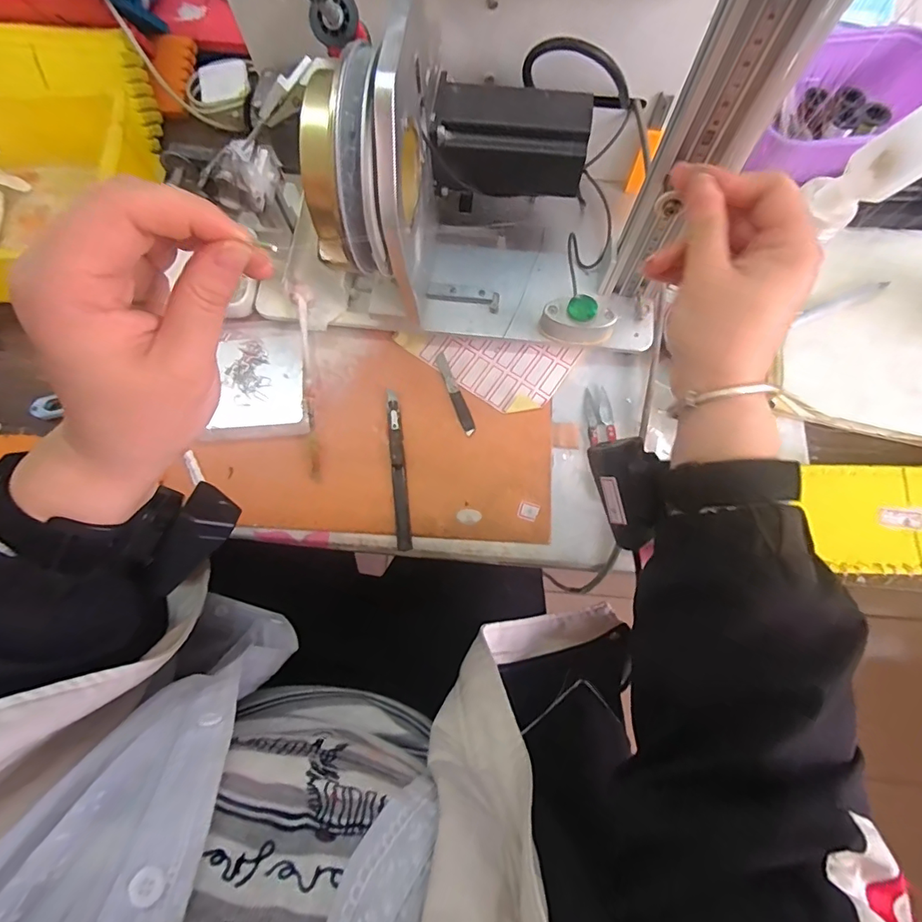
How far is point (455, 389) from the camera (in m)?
0.411
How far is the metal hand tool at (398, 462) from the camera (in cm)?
39.6
